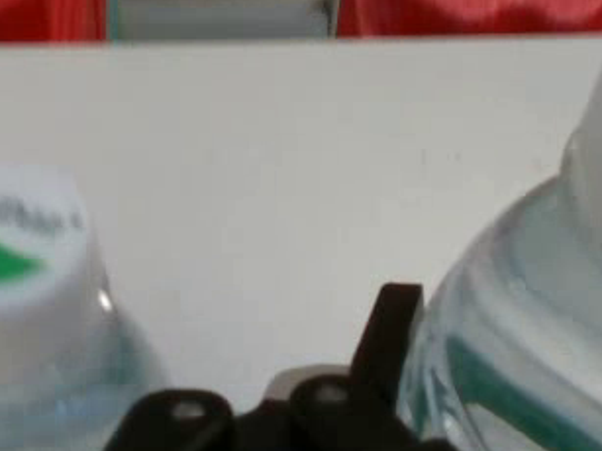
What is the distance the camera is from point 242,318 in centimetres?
42.0

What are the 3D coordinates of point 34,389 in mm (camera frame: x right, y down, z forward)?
(-42, 26, 194)

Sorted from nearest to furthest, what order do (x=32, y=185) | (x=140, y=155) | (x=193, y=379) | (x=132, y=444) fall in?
1. (x=132, y=444)
2. (x=32, y=185)
3. (x=193, y=379)
4. (x=140, y=155)

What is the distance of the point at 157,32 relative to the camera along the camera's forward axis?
4.243 feet

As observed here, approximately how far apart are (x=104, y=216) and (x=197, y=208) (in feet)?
0.113

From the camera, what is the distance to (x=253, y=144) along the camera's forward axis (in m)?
0.478

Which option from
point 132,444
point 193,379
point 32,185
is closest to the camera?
point 132,444

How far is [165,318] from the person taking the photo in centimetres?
41.7

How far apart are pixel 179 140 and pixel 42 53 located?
0.244 ft

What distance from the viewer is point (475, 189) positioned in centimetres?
47.1

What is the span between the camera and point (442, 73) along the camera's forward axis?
0.517m

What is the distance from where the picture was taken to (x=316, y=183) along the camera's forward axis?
0.467 metres

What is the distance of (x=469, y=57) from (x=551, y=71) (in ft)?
0.122

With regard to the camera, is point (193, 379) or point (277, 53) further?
point (277, 53)

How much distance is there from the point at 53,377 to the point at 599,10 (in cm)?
50.5

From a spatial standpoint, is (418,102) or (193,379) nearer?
(193,379)

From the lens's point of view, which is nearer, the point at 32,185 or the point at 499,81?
the point at 32,185

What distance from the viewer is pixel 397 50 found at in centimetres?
52.6

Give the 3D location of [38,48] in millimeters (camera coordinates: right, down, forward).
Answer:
(-111, -75, 500)

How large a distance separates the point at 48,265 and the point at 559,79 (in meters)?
0.378

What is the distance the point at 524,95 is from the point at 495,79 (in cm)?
1.5

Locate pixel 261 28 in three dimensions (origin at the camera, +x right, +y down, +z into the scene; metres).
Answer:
(-0.044, -0.220, 1.310)

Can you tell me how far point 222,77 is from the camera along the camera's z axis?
0.503 meters
